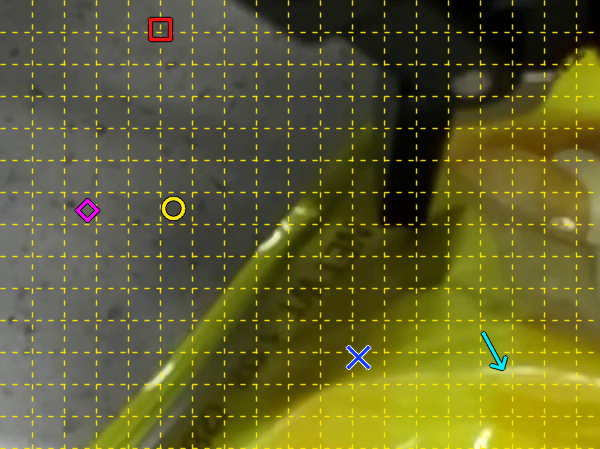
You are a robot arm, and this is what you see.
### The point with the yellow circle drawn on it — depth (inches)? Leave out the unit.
8.8

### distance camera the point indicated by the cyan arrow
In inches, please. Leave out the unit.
5.5

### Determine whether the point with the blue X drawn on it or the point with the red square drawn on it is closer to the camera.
point with the blue X drawn on it

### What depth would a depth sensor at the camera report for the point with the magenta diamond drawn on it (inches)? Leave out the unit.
8.7

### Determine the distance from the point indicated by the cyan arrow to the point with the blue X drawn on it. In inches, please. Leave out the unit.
0.8

